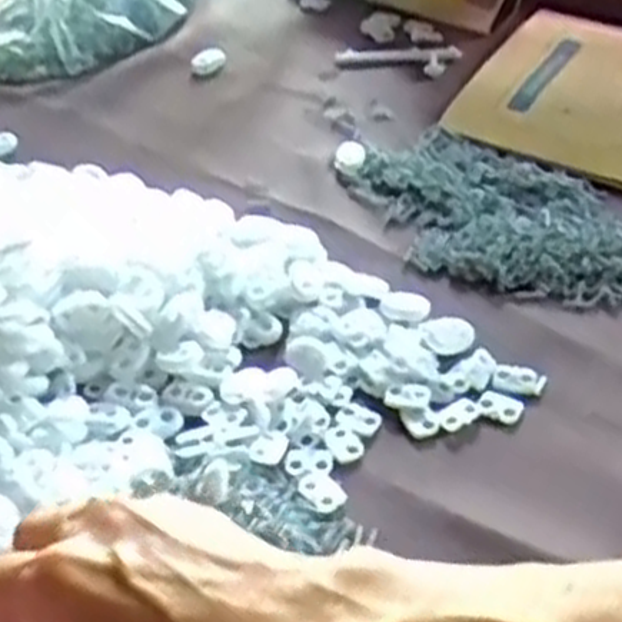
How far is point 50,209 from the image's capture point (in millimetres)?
544

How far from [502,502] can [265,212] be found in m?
0.22

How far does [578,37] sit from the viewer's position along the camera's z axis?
655mm

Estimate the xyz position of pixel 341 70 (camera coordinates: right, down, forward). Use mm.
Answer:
(19, -147, 673)

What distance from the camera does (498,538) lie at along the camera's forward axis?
395mm

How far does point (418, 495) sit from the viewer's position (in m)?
0.41

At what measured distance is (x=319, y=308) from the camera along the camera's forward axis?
492 mm

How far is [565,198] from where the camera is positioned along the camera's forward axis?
1.796 feet

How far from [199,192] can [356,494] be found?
214 millimetres

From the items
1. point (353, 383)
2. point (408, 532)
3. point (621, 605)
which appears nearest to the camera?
point (621, 605)

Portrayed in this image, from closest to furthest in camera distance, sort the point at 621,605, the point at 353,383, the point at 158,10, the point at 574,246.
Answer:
the point at 621,605, the point at 353,383, the point at 574,246, the point at 158,10

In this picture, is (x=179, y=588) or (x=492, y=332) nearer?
(x=179, y=588)

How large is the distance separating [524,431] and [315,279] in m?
0.12

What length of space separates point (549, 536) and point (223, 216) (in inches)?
9.31

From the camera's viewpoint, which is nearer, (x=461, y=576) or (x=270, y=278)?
(x=461, y=576)

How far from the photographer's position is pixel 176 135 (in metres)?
0.61

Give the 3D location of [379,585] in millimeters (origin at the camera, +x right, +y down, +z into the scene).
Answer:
(19, 77, 301)

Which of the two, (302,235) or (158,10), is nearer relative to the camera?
(302,235)

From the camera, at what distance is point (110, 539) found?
1.029 ft

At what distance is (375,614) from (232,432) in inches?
6.14

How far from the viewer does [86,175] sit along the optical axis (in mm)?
577

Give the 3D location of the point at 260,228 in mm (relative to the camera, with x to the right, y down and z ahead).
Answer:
(-24, -40, 532)

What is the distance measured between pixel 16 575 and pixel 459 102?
0.40m
